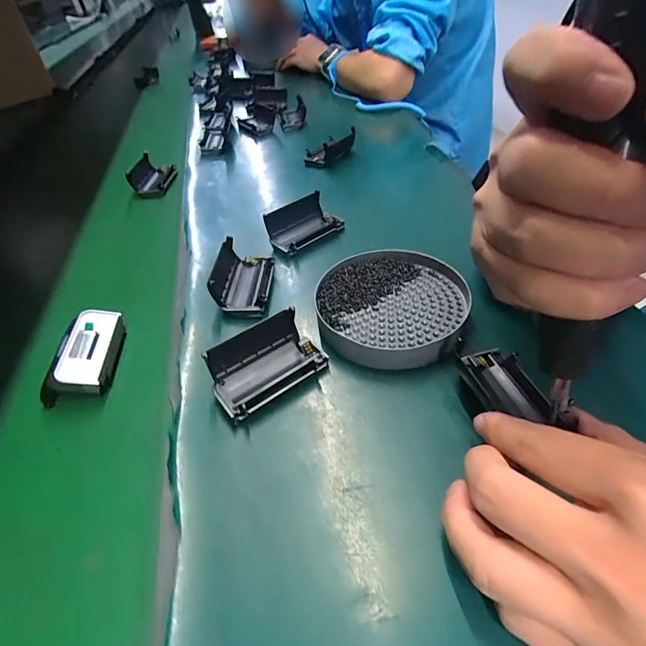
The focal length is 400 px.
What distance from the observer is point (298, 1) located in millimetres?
1057

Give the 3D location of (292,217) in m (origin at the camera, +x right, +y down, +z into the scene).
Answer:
(-0.031, -0.107, 0.407)

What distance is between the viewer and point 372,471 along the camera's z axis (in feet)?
0.731

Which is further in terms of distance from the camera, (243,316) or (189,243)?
(189,243)

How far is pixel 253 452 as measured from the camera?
0.238 metres

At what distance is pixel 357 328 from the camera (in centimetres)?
29.0

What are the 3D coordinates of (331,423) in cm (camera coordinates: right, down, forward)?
(0.5, 6.3, 24.8)

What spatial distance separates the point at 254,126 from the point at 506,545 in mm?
664

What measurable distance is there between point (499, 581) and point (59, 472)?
26.3cm

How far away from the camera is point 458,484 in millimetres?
199

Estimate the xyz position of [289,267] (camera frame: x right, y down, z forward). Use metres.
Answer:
(-0.031, -0.052, 0.374)

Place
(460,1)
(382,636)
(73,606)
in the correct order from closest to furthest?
(382,636) → (73,606) → (460,1)

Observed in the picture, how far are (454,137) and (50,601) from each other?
1033mm

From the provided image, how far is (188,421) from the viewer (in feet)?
0.831

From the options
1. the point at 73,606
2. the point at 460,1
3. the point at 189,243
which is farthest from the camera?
the point at 460,1

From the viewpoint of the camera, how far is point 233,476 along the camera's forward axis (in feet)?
0.742

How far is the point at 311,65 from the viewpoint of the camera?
0.893 meters

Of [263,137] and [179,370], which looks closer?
[179,370]

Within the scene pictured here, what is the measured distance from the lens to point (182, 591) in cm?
18.6

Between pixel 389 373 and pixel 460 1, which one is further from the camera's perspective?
pixel 460 1

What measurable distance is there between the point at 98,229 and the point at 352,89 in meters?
0.504

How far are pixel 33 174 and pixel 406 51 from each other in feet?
3.201

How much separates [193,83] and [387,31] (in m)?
0.466
